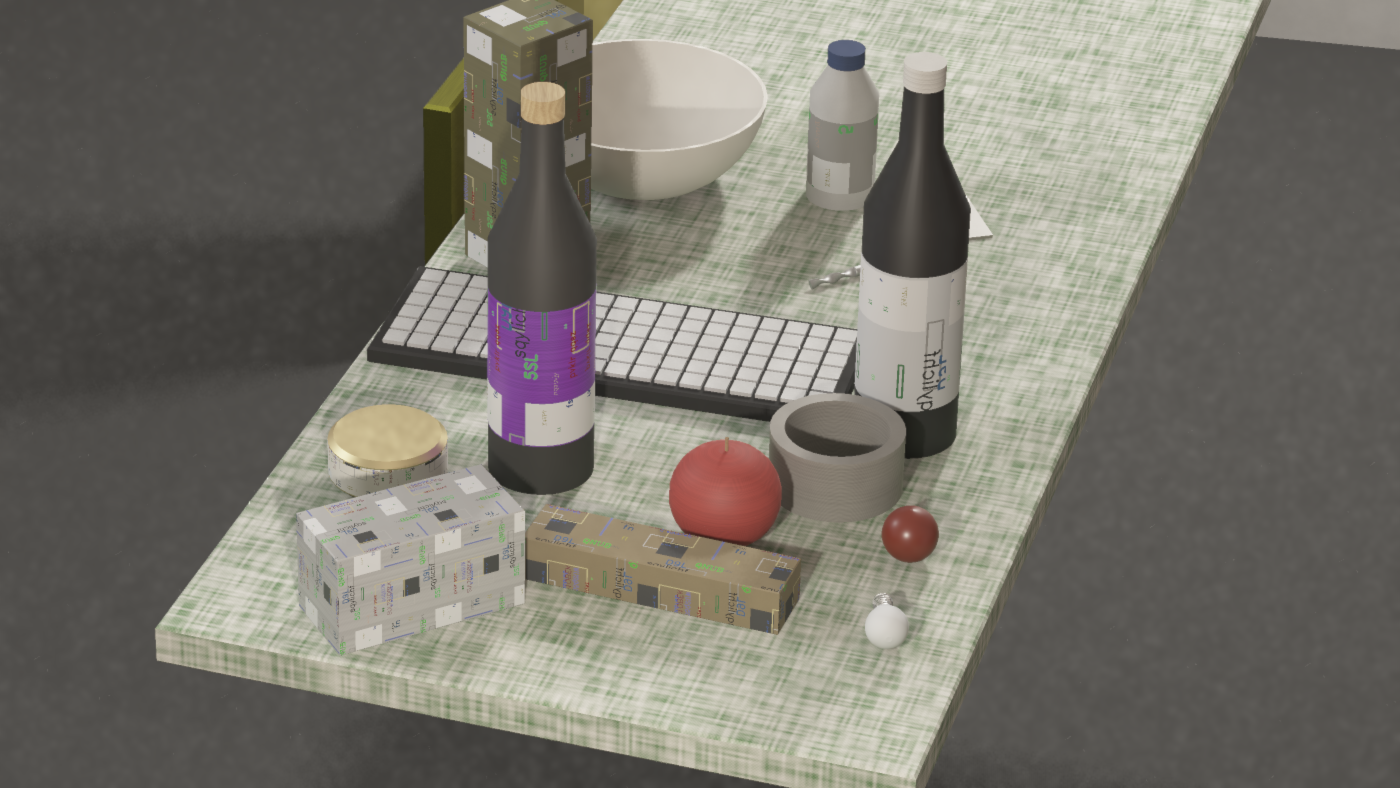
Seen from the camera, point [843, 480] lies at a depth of 2.96 m.
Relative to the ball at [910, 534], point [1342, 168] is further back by 2.33 m.
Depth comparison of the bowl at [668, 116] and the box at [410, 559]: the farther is the bowl.
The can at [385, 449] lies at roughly 2.98 m from the camera.
